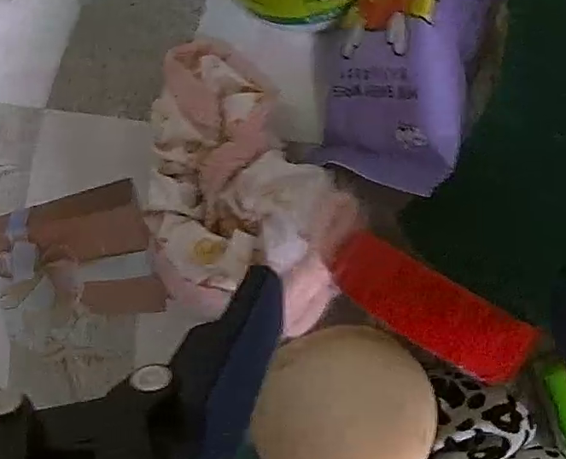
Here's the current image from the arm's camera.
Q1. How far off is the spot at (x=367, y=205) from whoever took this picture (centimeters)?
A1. About 15.9 centimeters.

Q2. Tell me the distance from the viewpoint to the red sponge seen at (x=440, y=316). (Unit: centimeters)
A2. About 10.9 centimeters.

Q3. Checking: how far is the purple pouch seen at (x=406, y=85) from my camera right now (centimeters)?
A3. About 12.7 centimeters.

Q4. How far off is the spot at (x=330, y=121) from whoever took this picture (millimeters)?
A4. About 160 millimeters.

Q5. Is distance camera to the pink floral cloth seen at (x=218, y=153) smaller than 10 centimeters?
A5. No.

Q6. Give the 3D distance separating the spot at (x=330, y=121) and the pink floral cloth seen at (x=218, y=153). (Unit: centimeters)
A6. About 3.6 centimeters.

